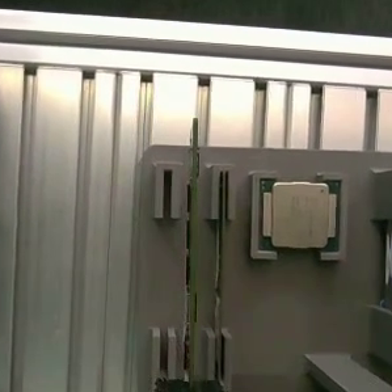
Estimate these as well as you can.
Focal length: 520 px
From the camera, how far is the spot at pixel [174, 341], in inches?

13.0 in

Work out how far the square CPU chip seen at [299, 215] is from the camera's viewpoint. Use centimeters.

34.5 cm

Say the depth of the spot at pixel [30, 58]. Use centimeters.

35.4 cm

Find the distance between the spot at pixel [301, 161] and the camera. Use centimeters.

36.3 cm

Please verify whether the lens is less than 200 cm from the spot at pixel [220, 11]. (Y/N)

Y

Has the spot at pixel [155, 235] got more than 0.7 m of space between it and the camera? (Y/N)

N

